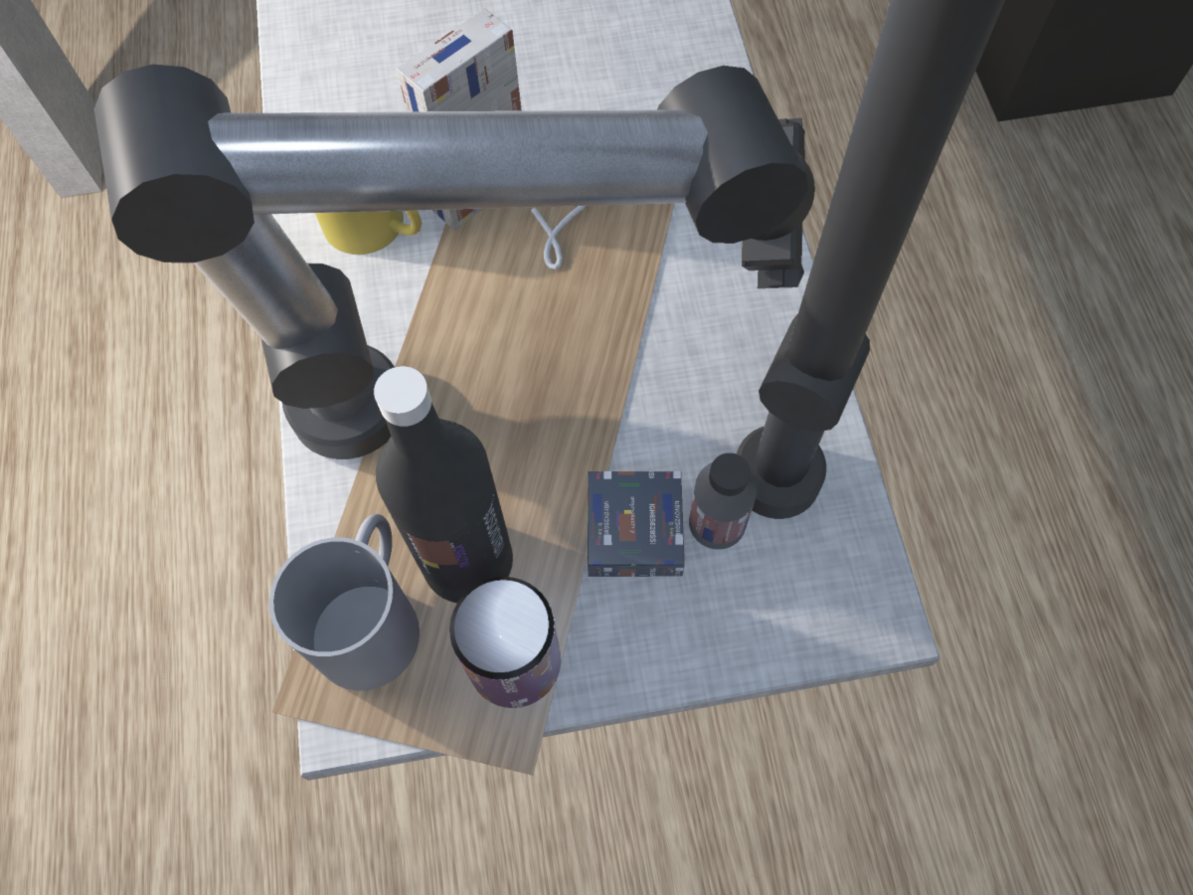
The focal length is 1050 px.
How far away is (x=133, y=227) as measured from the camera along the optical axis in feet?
1.961

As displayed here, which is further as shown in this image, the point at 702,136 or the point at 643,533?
the point at 643,533

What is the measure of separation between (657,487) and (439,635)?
21.3 centimetres

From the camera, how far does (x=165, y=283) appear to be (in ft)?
6.482

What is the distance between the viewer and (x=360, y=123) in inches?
24.50

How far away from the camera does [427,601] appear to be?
857 millimetres

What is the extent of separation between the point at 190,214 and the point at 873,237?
383 millimetres

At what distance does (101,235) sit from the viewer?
2.025 metres

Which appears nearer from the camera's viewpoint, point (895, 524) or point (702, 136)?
point (702, 136)

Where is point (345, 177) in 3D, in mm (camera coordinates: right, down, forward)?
(-148, -159, 620)

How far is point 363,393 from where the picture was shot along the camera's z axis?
34.42 inches

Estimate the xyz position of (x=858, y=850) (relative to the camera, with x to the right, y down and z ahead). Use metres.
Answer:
(0.385, 0.592, 1.540)

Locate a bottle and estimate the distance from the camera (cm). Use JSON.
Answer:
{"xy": [438, 489], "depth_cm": 66.8}

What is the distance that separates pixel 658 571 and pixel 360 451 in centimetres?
27.5

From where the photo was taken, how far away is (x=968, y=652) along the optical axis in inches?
65.35

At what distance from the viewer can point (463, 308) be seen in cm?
97.4

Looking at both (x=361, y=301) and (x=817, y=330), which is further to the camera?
(x=361, y=301)

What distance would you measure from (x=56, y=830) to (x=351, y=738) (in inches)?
40.77
